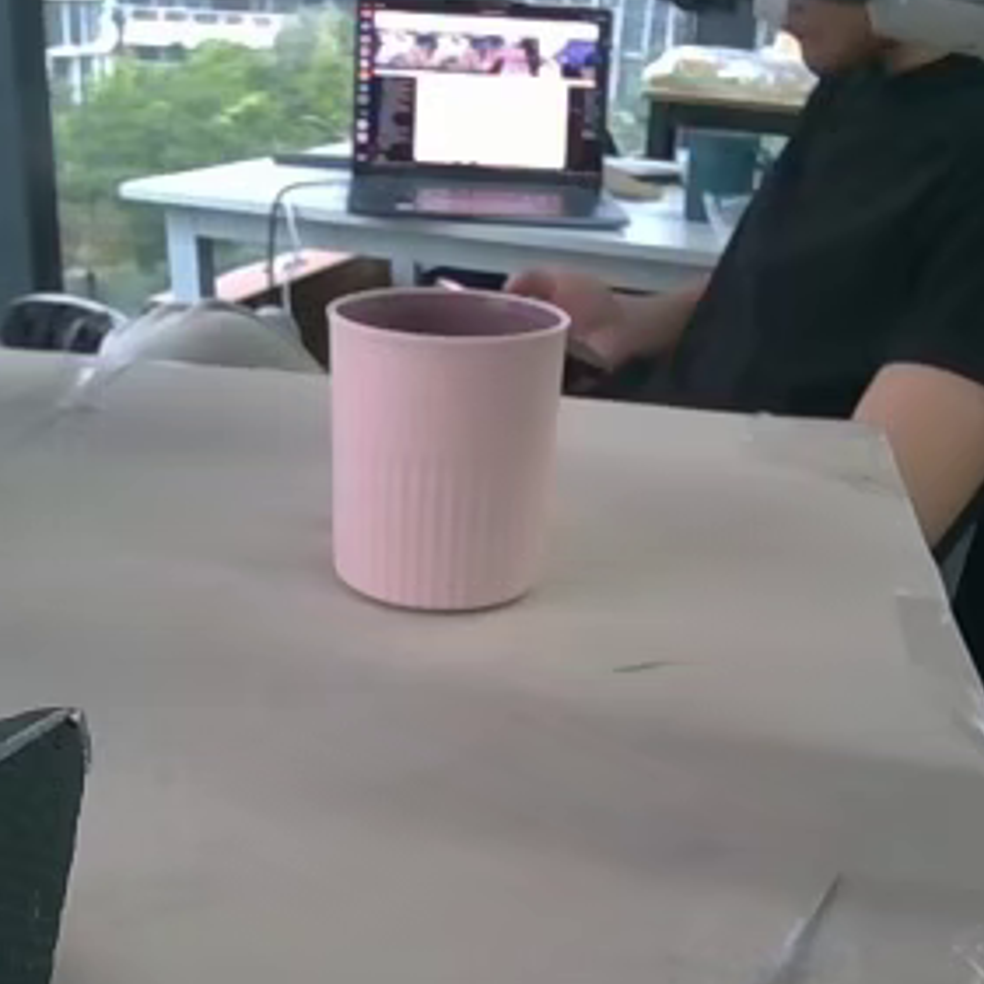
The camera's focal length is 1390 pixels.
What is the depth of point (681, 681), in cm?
42.1
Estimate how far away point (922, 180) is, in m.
0.835
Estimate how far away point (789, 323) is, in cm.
88.8
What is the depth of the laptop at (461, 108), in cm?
158.9
